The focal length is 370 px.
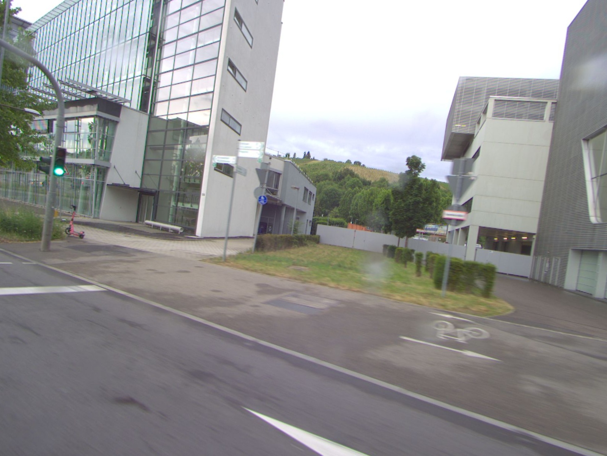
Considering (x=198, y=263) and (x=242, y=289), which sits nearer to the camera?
(x=242, y=289)

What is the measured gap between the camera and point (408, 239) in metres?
32.1

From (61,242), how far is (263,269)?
7704mm

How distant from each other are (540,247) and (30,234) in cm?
3892

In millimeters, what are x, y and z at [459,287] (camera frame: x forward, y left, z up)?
(12327, -5190, -1900)

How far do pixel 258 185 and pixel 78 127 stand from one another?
624 inches

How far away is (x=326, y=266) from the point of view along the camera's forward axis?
49.7 feet

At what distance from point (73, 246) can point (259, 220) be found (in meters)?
29.9

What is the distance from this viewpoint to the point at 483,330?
7.17 meters

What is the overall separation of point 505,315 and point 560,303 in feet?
32.6

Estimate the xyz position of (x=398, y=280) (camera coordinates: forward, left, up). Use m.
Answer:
(13.66, -3.49, -1.86)

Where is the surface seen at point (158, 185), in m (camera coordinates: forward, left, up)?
(33.08, 12.76, 3.54)

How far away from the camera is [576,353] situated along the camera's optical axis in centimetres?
614

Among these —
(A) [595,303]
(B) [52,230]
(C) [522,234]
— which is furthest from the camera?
(C) [522,234]

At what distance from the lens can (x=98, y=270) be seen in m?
9.24

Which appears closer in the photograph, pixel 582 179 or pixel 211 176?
pixel 211 176

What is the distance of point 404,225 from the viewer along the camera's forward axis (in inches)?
1244

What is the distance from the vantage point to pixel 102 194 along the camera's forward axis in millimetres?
30512

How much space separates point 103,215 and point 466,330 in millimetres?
29823

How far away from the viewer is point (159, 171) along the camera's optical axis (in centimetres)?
3308

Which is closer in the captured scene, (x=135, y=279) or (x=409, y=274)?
(x=135, y=279)

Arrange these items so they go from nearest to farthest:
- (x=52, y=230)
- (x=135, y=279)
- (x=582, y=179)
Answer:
1. (x=135, y=279)
2. (x=52, y=230)
3. (x=582, y=179)

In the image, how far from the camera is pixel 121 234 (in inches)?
763
